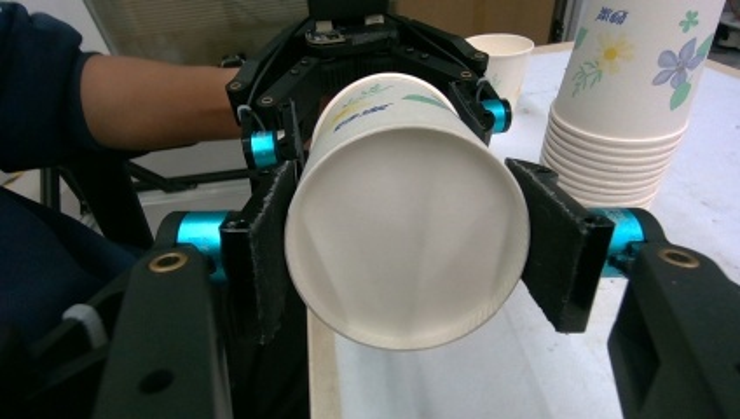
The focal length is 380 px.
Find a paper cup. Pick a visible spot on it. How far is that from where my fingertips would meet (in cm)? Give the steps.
Where the fingertips would meet: at (399, 231), depth ≈ 11.2 cm
Paper cup: at (407, 224), depth ≈ 8.2 cm
Ahead = object depth - fingertip depth = 8.2 - 11.2 = -3.0 cm
Right of the fingertips ≈ -0.1 cm
Down from the fingertips ≈ -0.3 cm
Total distance = √(ahead² + right² + down²) = √((-3.0)² + (-0.1)² + (-0.3)²) = 3.0 cm
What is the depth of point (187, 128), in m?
0.340
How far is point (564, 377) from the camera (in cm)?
20.0
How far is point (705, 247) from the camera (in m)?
0.258
